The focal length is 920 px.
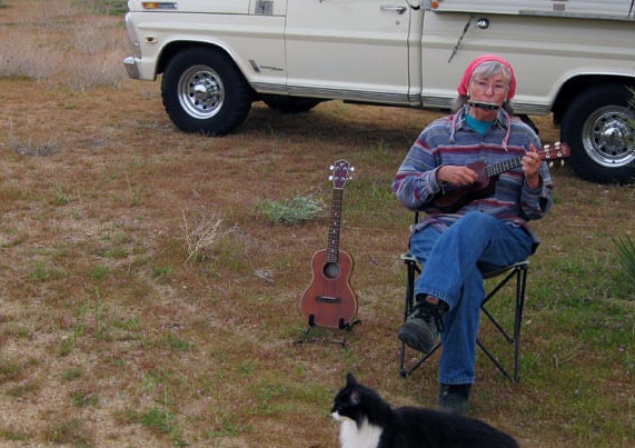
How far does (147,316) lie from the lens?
486cm

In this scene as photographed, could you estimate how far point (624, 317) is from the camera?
15.7ft

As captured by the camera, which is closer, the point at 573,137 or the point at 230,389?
the point at 230,389

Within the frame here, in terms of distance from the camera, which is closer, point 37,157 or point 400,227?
point 400,227

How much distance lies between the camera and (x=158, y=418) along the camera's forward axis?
12.5 feet

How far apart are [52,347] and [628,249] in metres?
3.08

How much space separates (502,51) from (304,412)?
4.58 m

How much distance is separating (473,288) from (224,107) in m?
5.37

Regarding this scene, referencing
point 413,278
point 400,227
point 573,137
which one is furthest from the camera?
point 573,137

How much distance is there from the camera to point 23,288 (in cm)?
516

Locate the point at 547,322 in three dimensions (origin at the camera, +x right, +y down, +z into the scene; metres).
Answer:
(1.21, 0.52, 4.80)

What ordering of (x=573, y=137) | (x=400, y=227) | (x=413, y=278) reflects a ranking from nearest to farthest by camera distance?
(x=413, y=278), (x=400, y=227), (x=573, y=137)

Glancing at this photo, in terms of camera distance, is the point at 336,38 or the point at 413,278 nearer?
the point at 413,278

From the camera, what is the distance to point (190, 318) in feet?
16.0

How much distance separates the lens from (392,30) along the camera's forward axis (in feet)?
25.9

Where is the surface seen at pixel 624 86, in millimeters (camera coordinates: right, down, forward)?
(2503, -1126, 7449)

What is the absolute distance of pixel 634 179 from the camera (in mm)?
7268

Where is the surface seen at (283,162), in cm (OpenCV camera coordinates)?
(-30, -53, 805)

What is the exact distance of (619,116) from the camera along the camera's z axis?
24.5 ft

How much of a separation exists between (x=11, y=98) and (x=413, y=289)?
24.3 ft

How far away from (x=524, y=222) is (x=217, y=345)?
161cm

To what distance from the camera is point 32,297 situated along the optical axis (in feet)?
16.6

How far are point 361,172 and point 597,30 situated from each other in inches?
87.2
